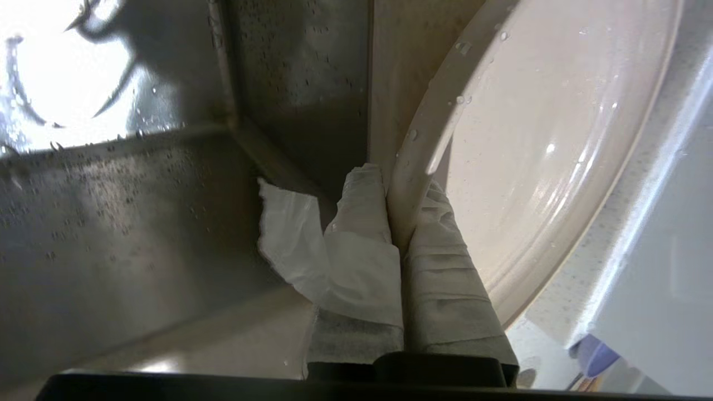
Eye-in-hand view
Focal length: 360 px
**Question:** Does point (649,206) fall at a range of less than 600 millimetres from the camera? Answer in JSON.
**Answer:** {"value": true}

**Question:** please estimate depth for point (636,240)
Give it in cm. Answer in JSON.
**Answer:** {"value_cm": 23.8}

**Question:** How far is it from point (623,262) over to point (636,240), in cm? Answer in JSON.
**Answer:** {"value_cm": 1.9}

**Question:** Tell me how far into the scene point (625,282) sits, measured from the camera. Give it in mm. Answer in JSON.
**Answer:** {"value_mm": 255}

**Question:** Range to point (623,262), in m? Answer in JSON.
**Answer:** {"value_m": 0.247}

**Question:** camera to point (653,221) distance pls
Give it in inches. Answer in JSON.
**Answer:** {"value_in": 8.9}

